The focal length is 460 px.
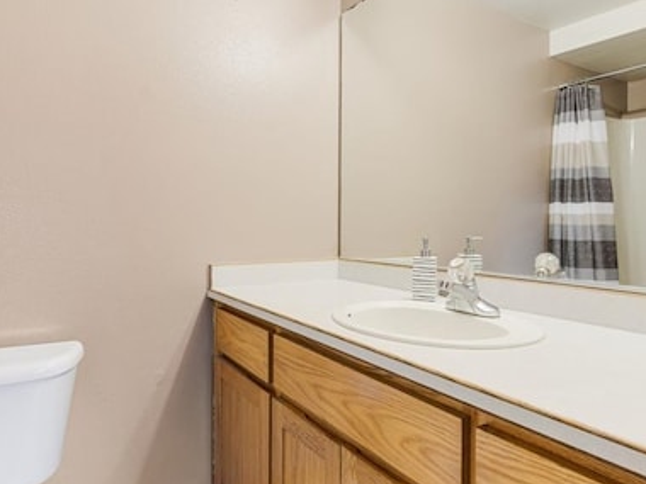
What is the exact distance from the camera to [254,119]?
1.72 meters

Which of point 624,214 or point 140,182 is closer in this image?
point 624,214

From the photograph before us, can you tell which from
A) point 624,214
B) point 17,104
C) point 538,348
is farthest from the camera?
point 17,104

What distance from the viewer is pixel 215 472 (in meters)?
1.68

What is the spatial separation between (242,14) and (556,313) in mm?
1436

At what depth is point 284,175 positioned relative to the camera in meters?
1.81

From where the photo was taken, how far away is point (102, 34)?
143cm

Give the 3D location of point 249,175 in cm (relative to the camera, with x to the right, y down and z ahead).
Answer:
(-27, -25, 172)

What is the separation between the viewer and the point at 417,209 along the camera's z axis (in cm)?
170

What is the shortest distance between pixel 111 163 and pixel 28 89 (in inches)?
11.8

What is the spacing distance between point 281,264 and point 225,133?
1.74 feet

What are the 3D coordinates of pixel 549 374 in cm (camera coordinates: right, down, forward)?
(36, 21, 75)

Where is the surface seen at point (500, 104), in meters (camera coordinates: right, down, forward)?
(0.55, -0.43, 1.43)

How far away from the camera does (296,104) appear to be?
5.97ft

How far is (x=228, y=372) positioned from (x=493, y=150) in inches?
43.6

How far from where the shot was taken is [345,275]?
1.92m

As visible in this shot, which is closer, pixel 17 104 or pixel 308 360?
pixel 308 360

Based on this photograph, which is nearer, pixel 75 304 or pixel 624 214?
pixel 624 214

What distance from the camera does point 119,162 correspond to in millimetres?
1472

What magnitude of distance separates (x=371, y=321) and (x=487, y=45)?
37.6 inches

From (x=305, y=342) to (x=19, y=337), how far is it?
2.82 ft

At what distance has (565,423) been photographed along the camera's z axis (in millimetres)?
584

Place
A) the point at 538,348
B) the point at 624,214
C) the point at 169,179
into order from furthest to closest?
the point at 169,179
the point at 624,214
the point at 538,348
